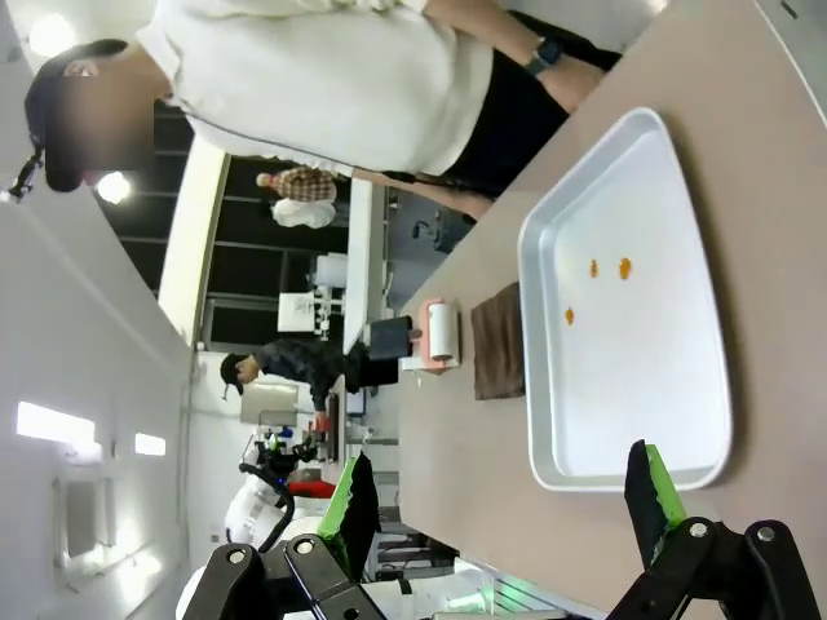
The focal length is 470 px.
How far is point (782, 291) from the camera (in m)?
0.26
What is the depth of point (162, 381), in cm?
448.5
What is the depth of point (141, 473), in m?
3.68
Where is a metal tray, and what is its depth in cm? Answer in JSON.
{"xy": [624, 368], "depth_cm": 43.2}
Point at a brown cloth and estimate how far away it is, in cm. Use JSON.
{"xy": [495, 319], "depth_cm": 71.4}
